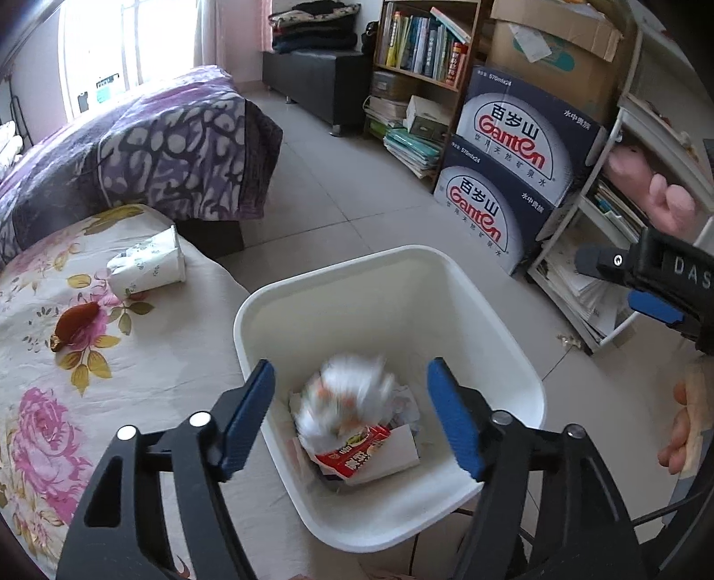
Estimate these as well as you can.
- What's the depth of the point at (483,328) in this frame? Answer in meters. A rough figure will do.
- 0.25 m
- Compare the depth of the point at (239,476) and the point at (388,230). Which is farther?
- the point at (388,230)
- Let me know the depth of the point at (422,101). Answer in meters. A rough figure will do.
- 0.73 m
- What's the front-to-back distance from the point at (435,74) to the point at (310,136), relative to the camera? Answer in meters. A rough figure will do.
- 0.43 m
- Range to the point at (310,325)? Answer in meters. A rough figure will do.
- 0.27 m
